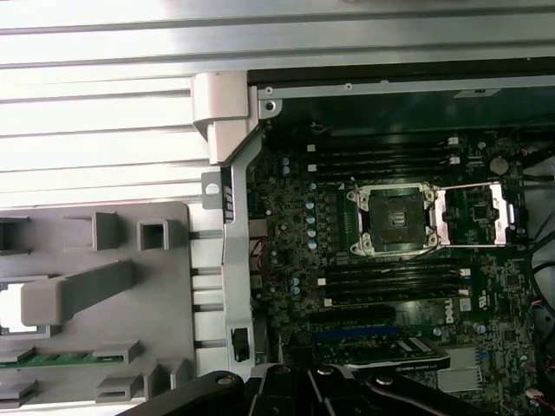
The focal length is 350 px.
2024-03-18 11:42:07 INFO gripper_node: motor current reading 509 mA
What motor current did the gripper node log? The gripper node logged a motor current of 509 mA.
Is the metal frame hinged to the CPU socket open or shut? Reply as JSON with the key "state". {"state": "open"}
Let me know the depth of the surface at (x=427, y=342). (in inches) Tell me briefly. The depth is 12.6 inches.
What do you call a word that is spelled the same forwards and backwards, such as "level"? A word that reads the same in both directions is called a palindrome.
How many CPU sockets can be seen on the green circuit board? There is one CPU socket on the board.
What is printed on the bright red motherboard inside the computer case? The motherboard isn't red but green, and it has the word DELL printed on it.
